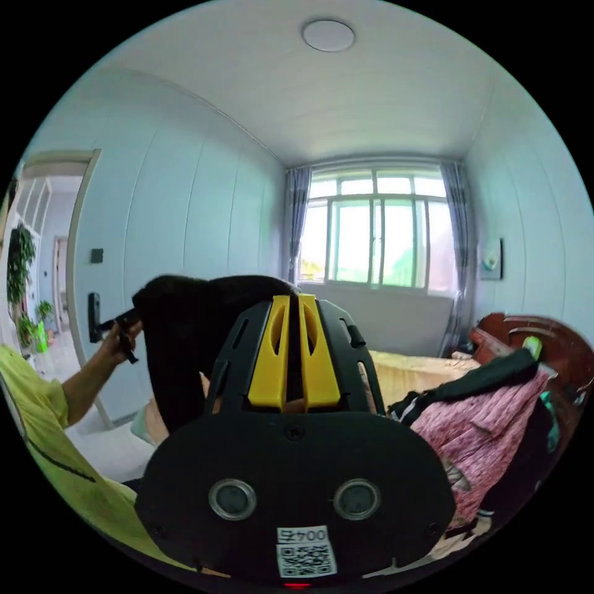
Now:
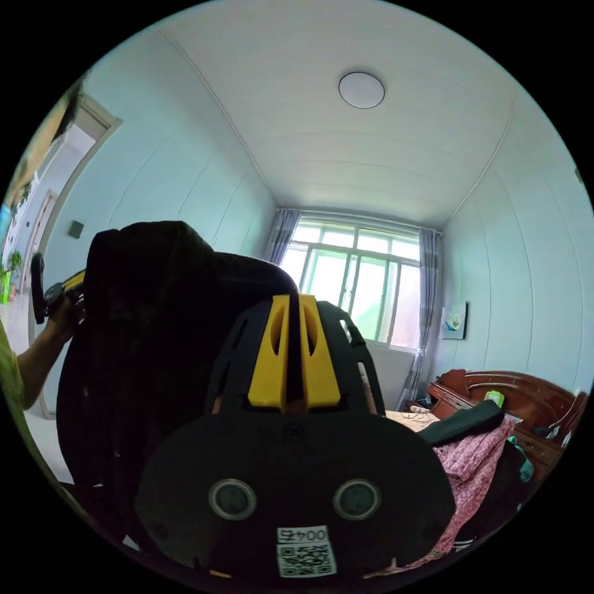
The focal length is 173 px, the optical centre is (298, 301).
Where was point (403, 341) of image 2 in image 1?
[441, 284]
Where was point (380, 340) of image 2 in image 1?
[418, 286]
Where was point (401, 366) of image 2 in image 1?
[441, 311]
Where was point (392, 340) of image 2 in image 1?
[430, 284]
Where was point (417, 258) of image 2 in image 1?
[443, 194]
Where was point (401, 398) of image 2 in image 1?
[444, 344]
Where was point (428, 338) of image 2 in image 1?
[466, 279]
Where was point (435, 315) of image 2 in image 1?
[471, 253]
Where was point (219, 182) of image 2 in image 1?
[219, 162]
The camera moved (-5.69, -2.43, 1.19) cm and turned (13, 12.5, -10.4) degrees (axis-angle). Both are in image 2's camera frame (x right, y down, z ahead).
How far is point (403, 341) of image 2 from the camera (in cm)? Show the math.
Match in image 1: (441, 284)
Lens distortion: too large to triangulate
Depth ≈ 213.4 cm
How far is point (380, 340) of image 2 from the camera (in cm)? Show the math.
Match in image 1: (418, 286)
Lens distortion: too large to triangulate
Depth ≈ 221.8 cm
